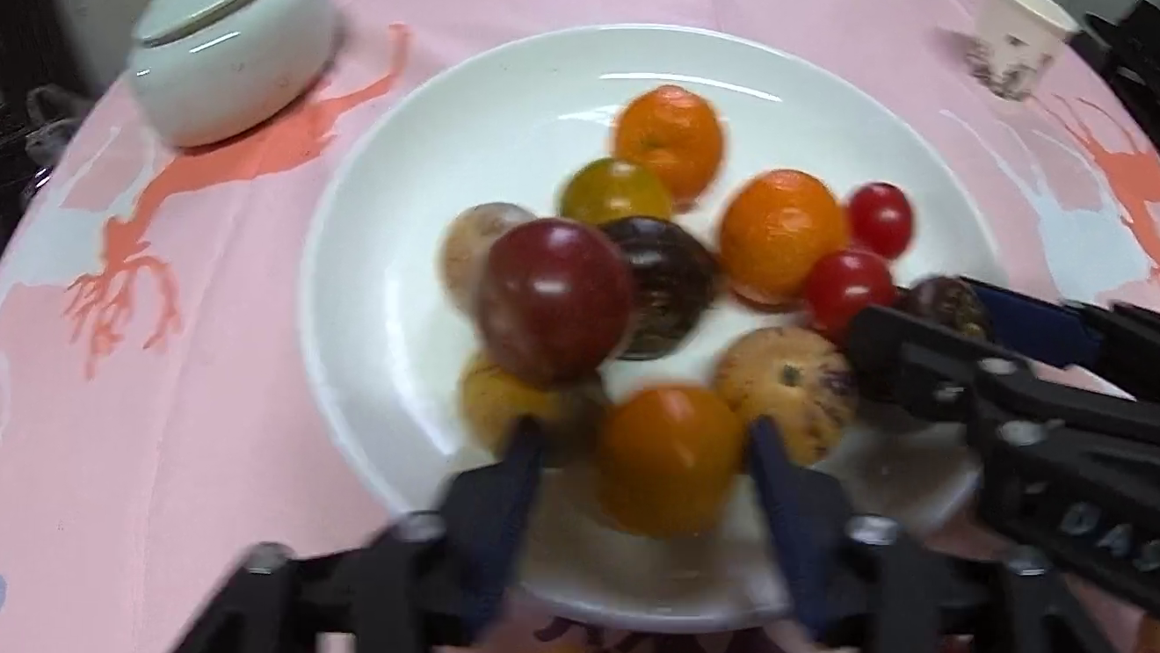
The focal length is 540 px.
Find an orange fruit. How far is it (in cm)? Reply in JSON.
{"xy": [782, 222], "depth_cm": 16.2}
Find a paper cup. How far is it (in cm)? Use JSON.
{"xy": [1021, 28], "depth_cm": 25.5}
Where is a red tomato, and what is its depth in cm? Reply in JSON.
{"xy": [845, 282], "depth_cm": 14.9}
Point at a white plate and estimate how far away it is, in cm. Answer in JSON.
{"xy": [518, 116], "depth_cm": 23.0}
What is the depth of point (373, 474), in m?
0.118
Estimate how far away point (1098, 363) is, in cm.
12.0
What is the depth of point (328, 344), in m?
0.142
